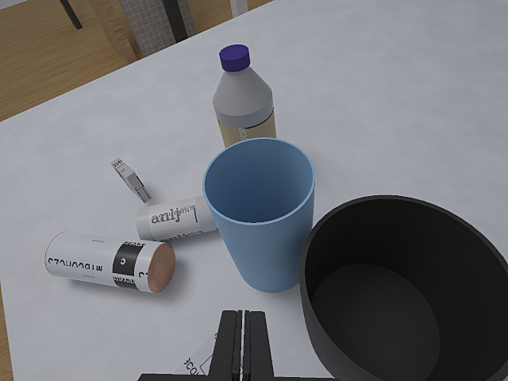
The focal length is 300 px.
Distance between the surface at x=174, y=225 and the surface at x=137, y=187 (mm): 90
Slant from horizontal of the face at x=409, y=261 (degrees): 86
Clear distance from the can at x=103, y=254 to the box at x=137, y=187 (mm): 69
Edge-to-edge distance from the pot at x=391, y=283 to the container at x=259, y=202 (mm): 7
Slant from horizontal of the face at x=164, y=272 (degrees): 90
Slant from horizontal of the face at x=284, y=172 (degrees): 90
